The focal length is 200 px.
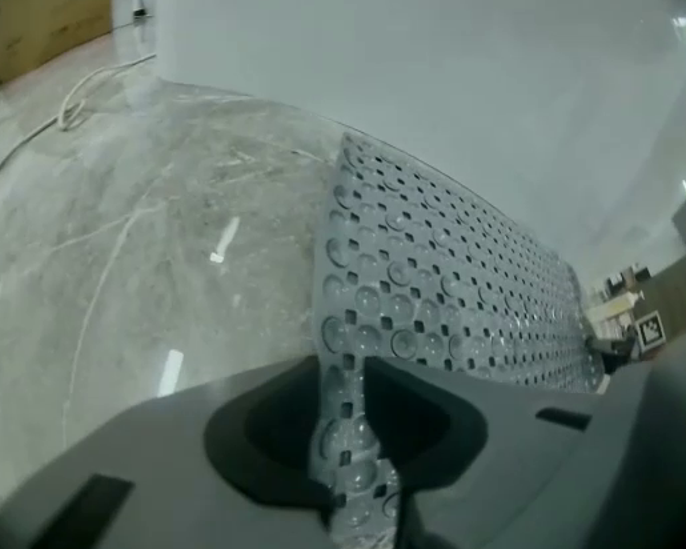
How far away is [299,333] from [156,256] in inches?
4.44

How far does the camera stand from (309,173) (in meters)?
0.183

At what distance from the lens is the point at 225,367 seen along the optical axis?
0.338ft

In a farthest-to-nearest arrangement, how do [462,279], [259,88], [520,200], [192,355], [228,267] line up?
[520,200] > [259,88] > [462,279] > [228,267] > [192,355]

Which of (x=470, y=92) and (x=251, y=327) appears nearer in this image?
(x=251, y=327)

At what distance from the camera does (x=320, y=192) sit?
0.171 m

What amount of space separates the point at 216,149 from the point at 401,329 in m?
0.231

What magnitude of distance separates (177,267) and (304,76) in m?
0.272

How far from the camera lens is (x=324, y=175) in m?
0.185

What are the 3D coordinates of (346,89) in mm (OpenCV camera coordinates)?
(5, -242, 203)

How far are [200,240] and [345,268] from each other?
0.347 feet

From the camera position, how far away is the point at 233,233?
135mm

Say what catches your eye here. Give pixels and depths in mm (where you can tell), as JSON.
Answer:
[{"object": "white wall", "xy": [450, 59]}, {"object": "mat", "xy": [450, 284], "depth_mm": 156}]

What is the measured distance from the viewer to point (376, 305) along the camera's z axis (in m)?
0.134

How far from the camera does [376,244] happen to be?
147 millimetres

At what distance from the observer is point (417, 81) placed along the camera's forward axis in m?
0.183

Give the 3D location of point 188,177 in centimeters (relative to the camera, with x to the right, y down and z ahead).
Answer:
(-13.4, -8.2, 13.7)

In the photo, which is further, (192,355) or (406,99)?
(406,99)
